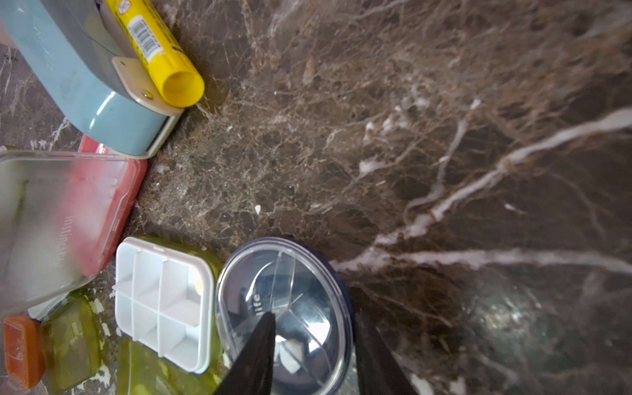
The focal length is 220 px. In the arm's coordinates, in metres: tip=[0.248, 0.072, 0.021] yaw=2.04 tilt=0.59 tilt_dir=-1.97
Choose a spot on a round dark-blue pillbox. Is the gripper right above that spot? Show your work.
Round dark-blue pillbox: at (290, 274)
Where the gripper would land: (316, 321)
Offset right in the picture ≈ -0.012 m
Offset up in the picture ≈ 0.018 m
Picture right, in the arm's axes = (cos(yaw), sin(yaw)) = (cos(2.04), sin(2.04)) = (-0.452, 0.892)
Picture up, in the arm's axes = (-sin(yaw), cos(yaw)) = (-0.892, -0.452)
Move = offset right * picture right + offset up * picture up = -0.012 * (-0.452, 0.892) + 0.018 * (-0.892, -0.452) = (-0.011, -0.019) m
Target = tip + move = (0.248, 0.072) + (-0.011, -0.019) = (0.237, 0.053) m
Length of the move = sqrt((-0.011)^2 + (-0.019)^2) = 0.022 m
Lined up (within 0.02 m)? 0.022 >= 0.02, so no
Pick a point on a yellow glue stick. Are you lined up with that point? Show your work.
Yellow glue stick: at (157, 48)
Where the gripper would land: (316, 321)
Offset right in the picture ≈ -0.097 m
Offset up in the picture ≈ 0.130 m
Picture right, in the arm's axes = (cos(yaw), sin(yaw)) = (cos(2.04), sin(2.04)) = (-0.452, 0.892)
Picture up, in the arm's axes = (-sin(yaw), cos(yaw)) = (-0.892, -0.452)
Move = offset right * picture right + offset up * picture up = -0.097 * (-0.452, 0.892) + 0.130 * (-0.892, -0.452) = (-0.072, -0.145) m
Target = tip + move = (0.248, 0.072) + (-0.072, -0.145) = (0.176, -0.073) m
Length of the move = sqrt((-0.072)^2 + (-0.145)^2) = 0.162 m
Lined up (within 0.02 m)? 0.162 >= 0.02, so no
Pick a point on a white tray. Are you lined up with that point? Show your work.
White tray: at (160, 297)
Where the gripper would land: (316, 321)
Offset right in the picture ≈ -0.102 m
Offset up in the picture ≈ -0.008 m (measured in the arm's xy plane; from this camera angle, the point appears above the landing spot)
Picture right, in the arm's axes = (cos(yaw), sin(yaw)) = (cos(2.04), sin(2.04)) = (-0.452, 0.892)
Picture up, in the arm's axes = (-sin(yaw), cos(yaw)) = (-0.892, -0.452)
Move = offset right * picture right + offset up * picture up = -0.102 * (-0.452, 0.892) + (-0.008) * (-0.892, -0.452) = (0.053, -0.087) m
Target = tip + move = (0.248, 0.072) + (0.053, -0.087) = (0.301, -0.015) m
Length of the move = sqrt(0.053^2 + (-0.087)^2) = 0.102 m
Lined up (within 0.02 m)? 0.102 >= 0.02, so no
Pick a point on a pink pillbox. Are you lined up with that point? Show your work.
Pink pillbox: at (133, 191)
Where the gripper would land: (316, 321)
Offset right in the picture ≈ -0.150 m
Offset up in the picture ≈ 0.053 m
Picture right, in the arm's axes = (cos(yaw), sin(yaw)) = (cos(2.04), sin(2.04)) = (-0.452, 0.892)
Picture up, in the arm's axes = (-sin(yaw), cos(yaw)) = (-0.892, -0.452)
Move = offset right * picture right + offset up * picture up = -0.150 * (-0.452, 0.892) + 0.053 * (-0.892, -0.452) = (0.021, -0.158) m
Target = tip + move = (0.248, 0.072) + (0.021, -0.158) = (0.269, -0.086) m
Length of the move = sqrt(0.021^2 + (-0.158)^2) = 0.159 m
Lined up (within 0.02 m)? 0.159 >= 0.02, so no
